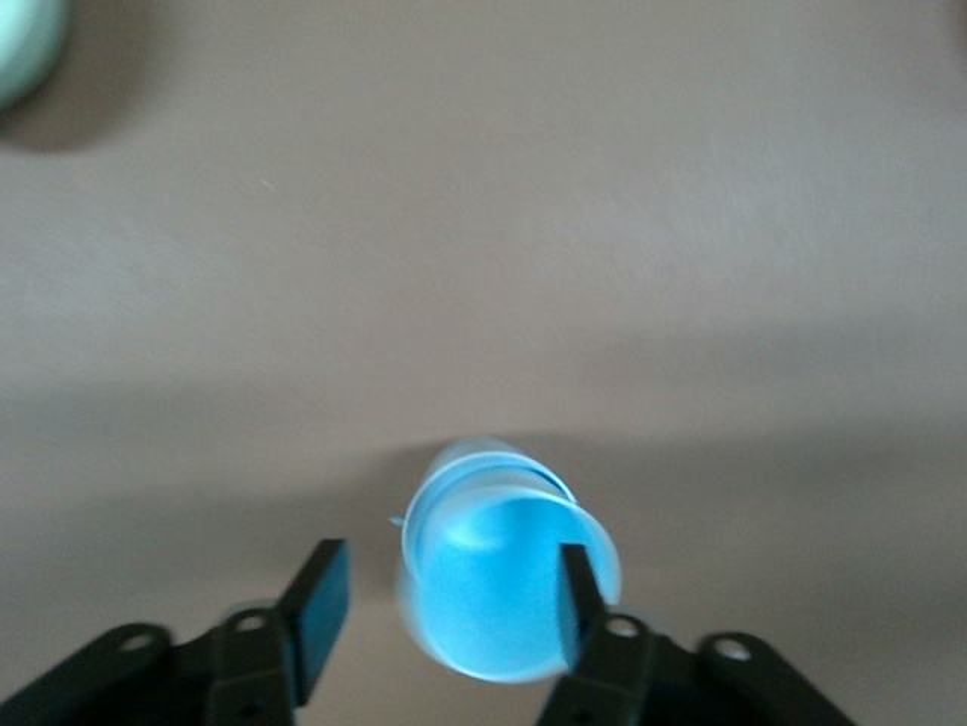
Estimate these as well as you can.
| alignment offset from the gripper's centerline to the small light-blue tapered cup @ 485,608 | 9 millimetres right / 45 millimetres down |
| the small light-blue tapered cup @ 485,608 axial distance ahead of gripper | 78 millimetres |
